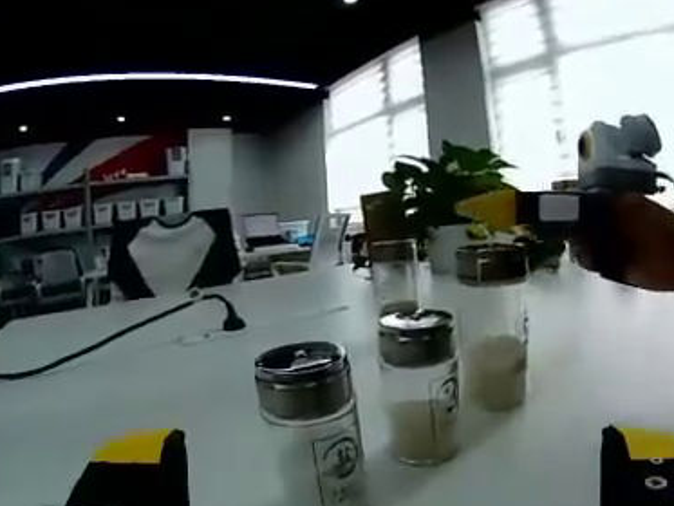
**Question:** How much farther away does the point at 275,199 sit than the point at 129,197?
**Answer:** 3.8 ft

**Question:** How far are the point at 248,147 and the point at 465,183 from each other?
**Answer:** 16.3 ft

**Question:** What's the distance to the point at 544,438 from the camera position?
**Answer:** 0.6 ft

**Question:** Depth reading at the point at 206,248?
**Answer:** 4.0 ft

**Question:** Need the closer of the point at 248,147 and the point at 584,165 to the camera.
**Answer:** the point at 584,165

